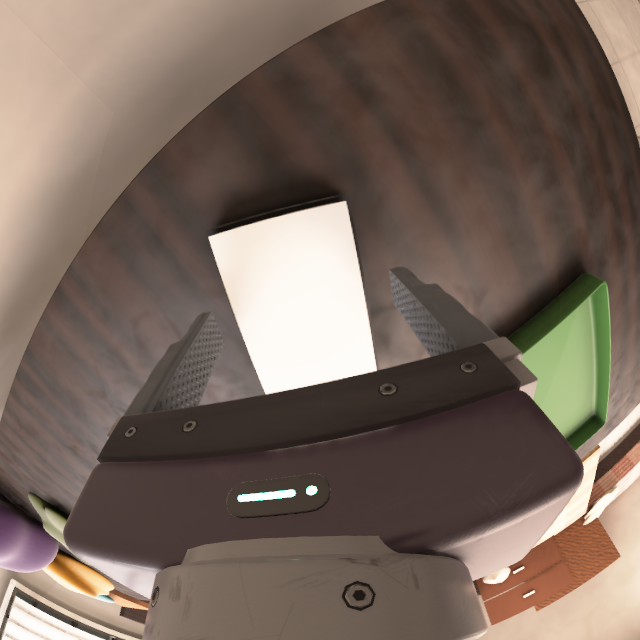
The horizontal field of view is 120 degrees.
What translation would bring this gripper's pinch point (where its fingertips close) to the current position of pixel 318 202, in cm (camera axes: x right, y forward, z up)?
(1.0, -1.2, 6.2)

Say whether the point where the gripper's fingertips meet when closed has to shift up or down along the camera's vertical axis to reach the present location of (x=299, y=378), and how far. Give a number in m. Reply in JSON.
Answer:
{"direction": "down", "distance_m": 0.050}

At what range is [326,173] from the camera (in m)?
0.182

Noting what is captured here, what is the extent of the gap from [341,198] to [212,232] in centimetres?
8.2

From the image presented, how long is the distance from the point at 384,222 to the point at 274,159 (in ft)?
0.278

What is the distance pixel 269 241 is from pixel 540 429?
163 mm

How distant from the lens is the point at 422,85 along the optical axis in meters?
0.156

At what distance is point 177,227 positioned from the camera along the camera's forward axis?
0.619 ft

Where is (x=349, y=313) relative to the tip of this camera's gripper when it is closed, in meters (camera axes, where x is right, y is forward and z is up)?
(0.030, 0.012, -0.004)

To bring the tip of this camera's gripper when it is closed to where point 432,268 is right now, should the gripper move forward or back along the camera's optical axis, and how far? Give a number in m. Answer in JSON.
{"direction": "forward", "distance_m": 0.029}

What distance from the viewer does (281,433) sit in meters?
0.063

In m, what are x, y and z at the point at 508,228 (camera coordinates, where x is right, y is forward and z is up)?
(0.150, 0.203, 0.073)

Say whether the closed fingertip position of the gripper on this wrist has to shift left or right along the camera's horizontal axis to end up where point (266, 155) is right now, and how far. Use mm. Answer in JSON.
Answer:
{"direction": "left", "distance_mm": 24}

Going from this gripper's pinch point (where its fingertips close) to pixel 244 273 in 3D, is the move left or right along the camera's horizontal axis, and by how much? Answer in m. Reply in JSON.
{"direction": "left", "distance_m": 0.036}

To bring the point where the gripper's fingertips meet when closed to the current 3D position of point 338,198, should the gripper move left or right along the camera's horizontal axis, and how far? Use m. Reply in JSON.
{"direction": "right", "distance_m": 0.022}

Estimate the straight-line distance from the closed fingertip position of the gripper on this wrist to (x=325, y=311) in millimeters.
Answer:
18

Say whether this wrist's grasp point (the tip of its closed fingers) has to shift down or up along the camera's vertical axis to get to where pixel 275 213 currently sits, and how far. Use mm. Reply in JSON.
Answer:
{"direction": "up", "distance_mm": 56}

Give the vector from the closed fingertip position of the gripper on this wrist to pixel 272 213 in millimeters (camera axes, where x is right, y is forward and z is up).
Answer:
(-18, -11, 56)

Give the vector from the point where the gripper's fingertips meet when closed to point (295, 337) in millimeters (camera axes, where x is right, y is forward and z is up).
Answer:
(-6, 17, -19)

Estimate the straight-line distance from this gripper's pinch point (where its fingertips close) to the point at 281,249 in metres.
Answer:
0.037
